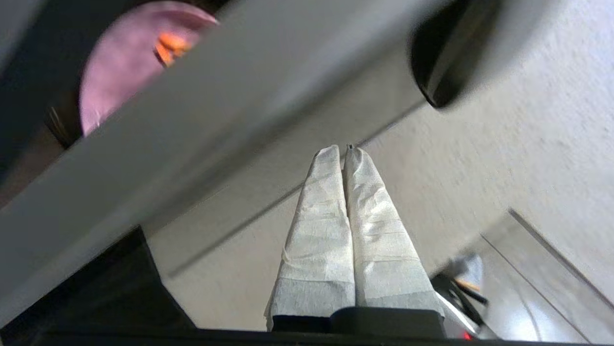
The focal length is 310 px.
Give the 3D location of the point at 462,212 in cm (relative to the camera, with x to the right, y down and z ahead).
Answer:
(17.2, 4.4, 34.4)

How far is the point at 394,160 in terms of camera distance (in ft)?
1.17

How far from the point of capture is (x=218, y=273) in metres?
0.40

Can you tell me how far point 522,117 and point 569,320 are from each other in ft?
3.04

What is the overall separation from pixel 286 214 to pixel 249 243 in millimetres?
61

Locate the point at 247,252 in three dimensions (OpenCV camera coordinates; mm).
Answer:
(-75, 100, 395)

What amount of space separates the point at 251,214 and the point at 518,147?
31.2cm

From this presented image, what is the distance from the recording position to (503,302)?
0.93 meters

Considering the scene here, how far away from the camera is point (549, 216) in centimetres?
32.6

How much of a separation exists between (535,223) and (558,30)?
201 millimetres

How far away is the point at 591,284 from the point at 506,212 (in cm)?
11.1

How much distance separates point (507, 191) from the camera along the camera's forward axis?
333 millimetres

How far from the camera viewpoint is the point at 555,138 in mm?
323

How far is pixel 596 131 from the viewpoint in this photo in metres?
0.32

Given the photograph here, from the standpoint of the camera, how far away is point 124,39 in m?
0.35

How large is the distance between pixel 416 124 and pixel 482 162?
81mm

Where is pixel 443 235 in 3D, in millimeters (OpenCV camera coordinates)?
(153, 70, 349)

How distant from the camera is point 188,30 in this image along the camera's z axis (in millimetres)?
349
